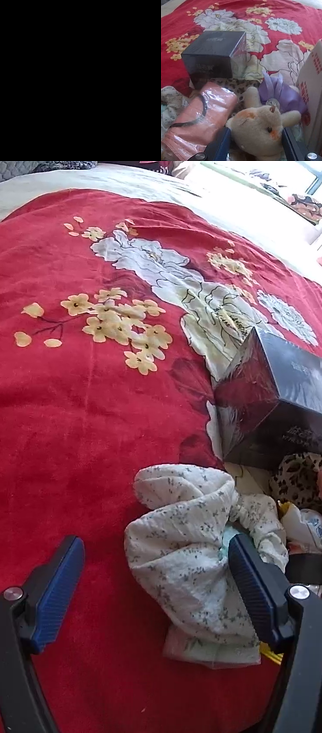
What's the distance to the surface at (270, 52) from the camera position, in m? 0.246 meters
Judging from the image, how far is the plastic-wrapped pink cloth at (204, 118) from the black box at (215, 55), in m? 0.077 meters
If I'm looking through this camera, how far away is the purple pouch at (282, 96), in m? 0.135 meters
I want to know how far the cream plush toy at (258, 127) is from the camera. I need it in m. 0.105 meters
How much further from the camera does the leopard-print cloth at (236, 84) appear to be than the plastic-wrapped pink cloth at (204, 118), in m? 0.054 meters
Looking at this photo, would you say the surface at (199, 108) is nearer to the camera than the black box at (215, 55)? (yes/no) Yes
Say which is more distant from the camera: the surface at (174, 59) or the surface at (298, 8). The surface at (298, 8)
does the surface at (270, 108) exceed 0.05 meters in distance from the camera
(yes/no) Yes
